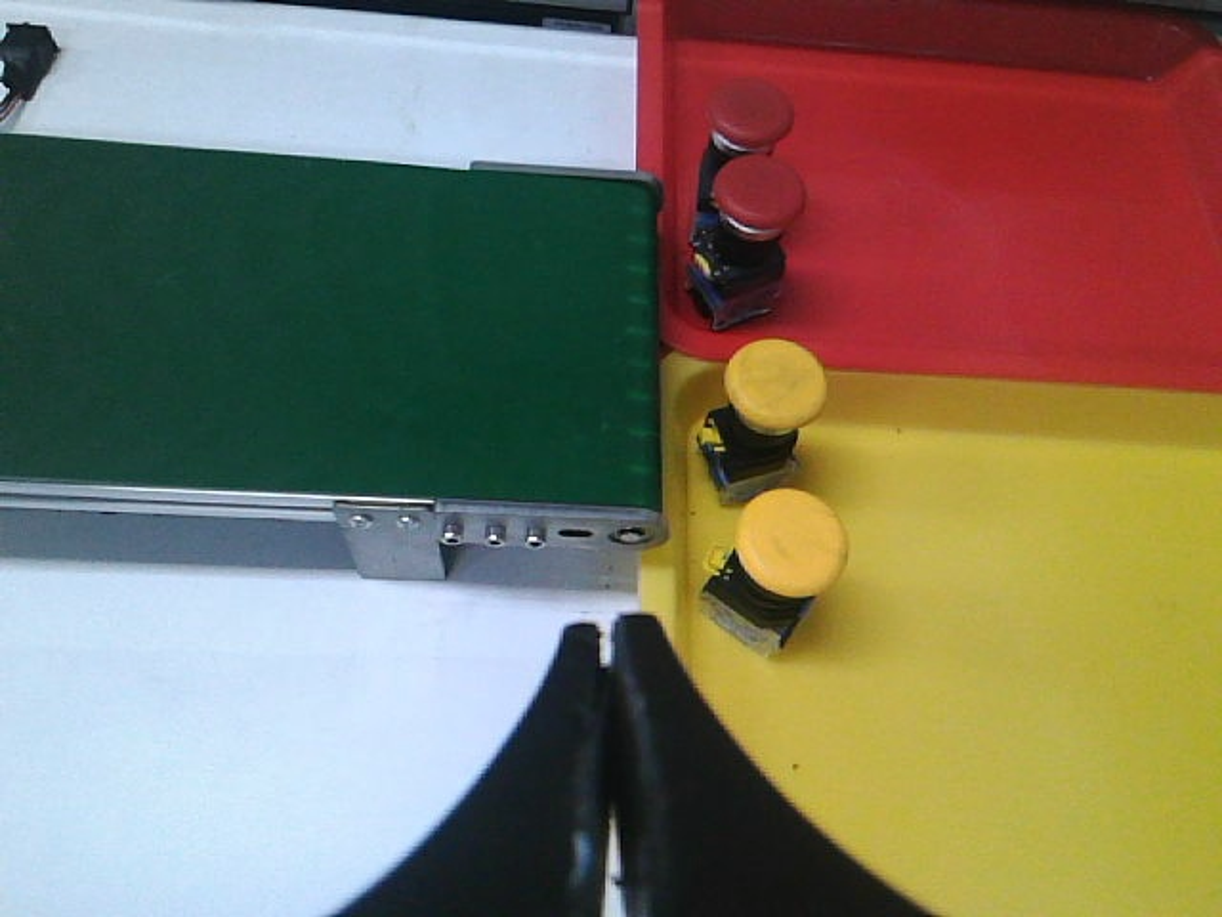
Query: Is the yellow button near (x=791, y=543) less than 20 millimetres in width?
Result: no
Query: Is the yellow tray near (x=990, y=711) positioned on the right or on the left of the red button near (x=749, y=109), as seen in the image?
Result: right
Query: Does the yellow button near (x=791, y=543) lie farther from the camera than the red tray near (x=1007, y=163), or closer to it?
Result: closer
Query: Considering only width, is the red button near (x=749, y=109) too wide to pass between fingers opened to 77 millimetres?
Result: no
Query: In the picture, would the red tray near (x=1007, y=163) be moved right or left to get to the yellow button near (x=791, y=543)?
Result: left
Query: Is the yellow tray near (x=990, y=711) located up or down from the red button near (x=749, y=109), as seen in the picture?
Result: down
